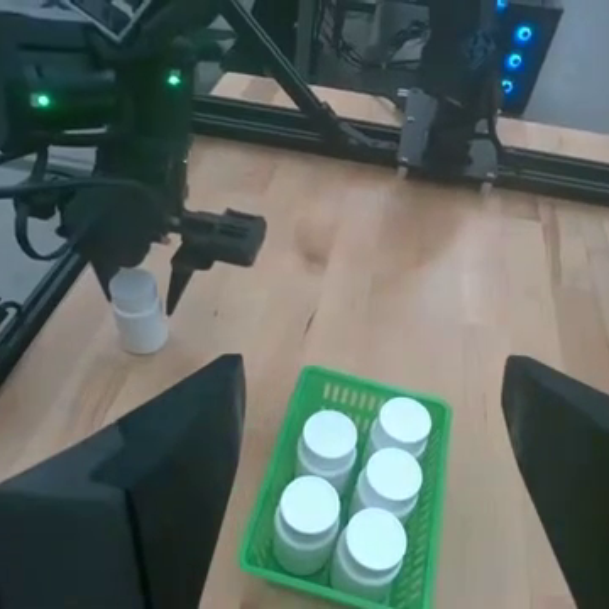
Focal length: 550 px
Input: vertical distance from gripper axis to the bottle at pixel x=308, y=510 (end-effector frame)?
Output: down: 173 mm
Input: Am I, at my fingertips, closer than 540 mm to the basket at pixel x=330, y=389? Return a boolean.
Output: true
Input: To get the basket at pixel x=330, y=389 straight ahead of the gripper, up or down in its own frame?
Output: down
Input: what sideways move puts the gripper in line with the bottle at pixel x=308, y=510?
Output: left: 18 mm
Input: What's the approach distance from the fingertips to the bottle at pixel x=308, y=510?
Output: approx. 165 mm
